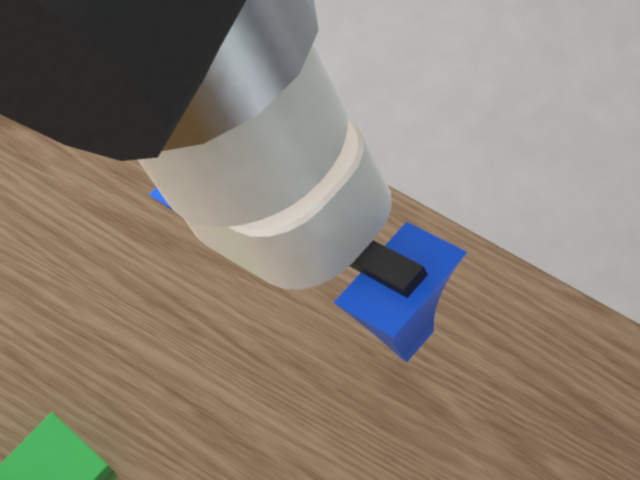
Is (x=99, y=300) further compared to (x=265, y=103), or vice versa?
(x=99, y=300)

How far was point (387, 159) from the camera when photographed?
1750 mm

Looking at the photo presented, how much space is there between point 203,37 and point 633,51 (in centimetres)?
151.8

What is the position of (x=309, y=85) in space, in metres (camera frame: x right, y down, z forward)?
(-0.003, -0.050, 0.436)

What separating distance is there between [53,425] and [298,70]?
1.338 ft

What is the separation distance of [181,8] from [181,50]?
12mm

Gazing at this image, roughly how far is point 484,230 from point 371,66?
0.887 feet

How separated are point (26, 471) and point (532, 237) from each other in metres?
1.062

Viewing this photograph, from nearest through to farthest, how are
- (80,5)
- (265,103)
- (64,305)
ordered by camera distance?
(80,5) → (265,103) → (64,305)

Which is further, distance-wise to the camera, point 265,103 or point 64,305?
point 64,305

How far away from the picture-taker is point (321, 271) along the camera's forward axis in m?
0.467

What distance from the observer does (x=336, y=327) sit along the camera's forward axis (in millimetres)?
823

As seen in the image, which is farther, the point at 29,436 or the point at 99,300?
the point at 99,300

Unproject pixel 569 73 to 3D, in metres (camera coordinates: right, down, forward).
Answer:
(0.331, -0.221, 1.792)

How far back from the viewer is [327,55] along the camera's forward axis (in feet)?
5.900

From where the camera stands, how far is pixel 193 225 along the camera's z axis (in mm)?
493

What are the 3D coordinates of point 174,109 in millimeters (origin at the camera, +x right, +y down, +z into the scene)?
(-39, -35, 366)

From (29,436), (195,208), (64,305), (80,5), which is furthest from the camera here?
(64,305)

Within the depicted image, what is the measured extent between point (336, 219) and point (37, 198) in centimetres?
43.3

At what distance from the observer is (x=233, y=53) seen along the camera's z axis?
1.299 feet

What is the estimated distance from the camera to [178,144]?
41.5 centimetres

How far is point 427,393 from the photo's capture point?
0.810 meters

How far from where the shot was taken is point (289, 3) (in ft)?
1.345
